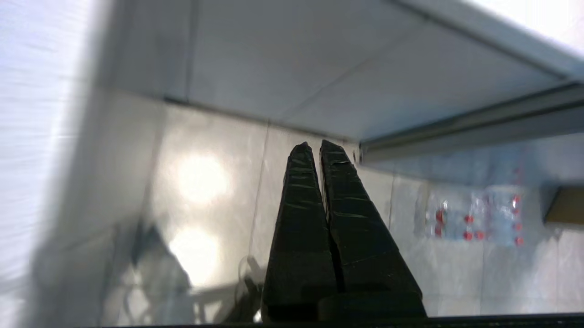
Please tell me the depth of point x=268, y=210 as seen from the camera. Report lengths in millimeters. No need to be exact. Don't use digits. one thousand one hundred thirty-two millimetres
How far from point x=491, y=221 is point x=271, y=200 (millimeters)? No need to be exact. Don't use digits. nine hundred forty-eight millimetres
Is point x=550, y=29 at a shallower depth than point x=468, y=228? yes
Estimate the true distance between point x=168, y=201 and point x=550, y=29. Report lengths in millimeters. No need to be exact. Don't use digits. one thousand forty millimetres
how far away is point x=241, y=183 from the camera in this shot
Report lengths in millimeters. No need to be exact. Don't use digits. one thousand one hundred one millimetres
